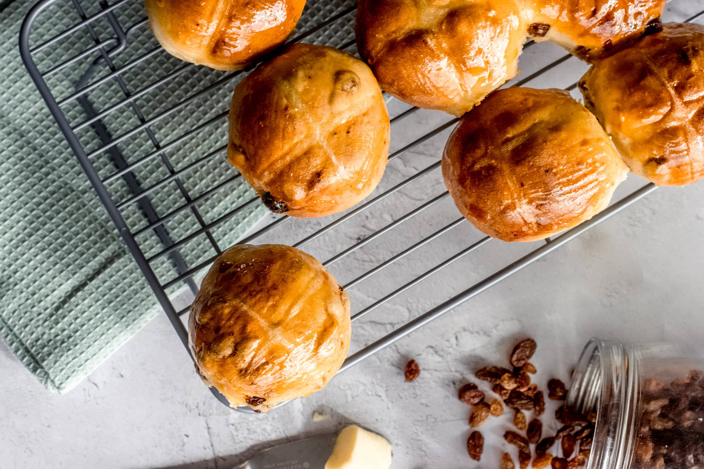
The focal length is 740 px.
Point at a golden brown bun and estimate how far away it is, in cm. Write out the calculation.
Location: (529, 164)
Edges: (442, 166), (622, 163)
Size in pixels = sqrt((622 - 442)**2 + (166 - 163)**2) = 180 px
Physical size ~ 8.0 cm
Depth = focal length * physical size / size in pixels = 740 * 8.0 / 180 = 32.9 cm
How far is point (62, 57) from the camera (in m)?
0.410
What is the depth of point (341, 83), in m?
0.319
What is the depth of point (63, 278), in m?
0.419
